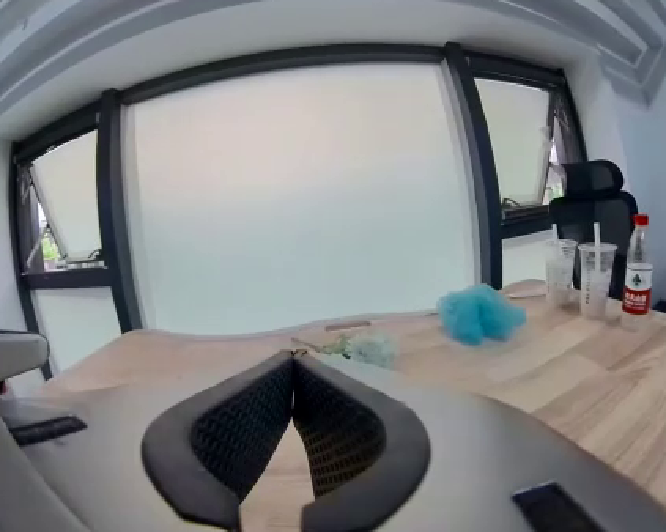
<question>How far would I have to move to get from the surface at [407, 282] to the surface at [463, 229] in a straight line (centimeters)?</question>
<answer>36.1 cm</answer>
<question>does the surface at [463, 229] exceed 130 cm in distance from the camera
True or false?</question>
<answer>false</answer>
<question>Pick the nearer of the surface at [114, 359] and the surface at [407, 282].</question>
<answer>the surface at [114, 359]</answer>
